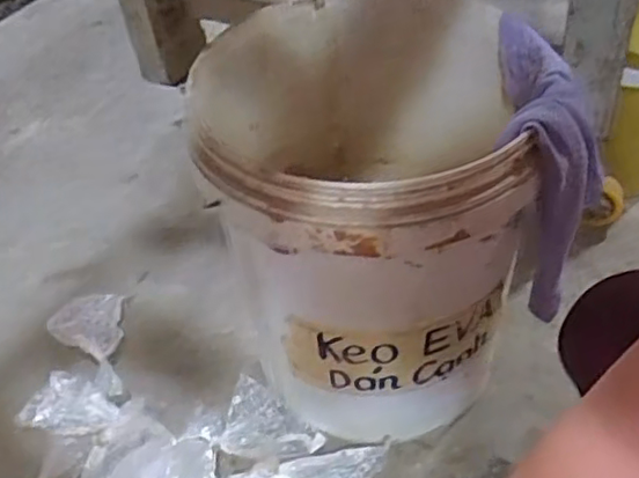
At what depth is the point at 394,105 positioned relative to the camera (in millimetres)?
772

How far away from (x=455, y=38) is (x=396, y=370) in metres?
0.325

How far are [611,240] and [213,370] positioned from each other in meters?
0.530

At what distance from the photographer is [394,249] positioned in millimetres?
519

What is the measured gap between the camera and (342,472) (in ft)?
2.322

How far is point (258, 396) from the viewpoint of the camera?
2.549 ft

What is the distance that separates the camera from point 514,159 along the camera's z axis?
1.705 feet

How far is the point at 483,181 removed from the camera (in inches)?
20.16

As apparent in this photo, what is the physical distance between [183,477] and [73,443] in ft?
0.519

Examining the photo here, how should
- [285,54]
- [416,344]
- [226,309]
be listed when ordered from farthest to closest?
[226,309] → [285,54] → [416,344]

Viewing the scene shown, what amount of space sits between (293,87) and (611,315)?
0.390 meters

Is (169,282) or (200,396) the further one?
(169,282)

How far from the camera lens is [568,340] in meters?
0.557

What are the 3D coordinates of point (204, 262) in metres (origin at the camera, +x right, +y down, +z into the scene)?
(-0.152, 0.030, 0.957)

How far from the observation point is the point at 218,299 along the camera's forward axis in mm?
908

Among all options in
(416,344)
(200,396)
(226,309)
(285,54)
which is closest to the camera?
(416,344)

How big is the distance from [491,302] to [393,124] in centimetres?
23.5

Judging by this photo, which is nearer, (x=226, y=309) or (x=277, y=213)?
(x=277, y=213)

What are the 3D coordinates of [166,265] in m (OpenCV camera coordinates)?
(-0.203, 0.035, 0.959)

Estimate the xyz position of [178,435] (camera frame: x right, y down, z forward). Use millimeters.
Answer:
(-148, 207, 766)

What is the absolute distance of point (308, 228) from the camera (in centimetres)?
51.3

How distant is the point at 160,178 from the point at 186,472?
1.306 ft

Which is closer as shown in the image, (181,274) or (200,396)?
(200,396)
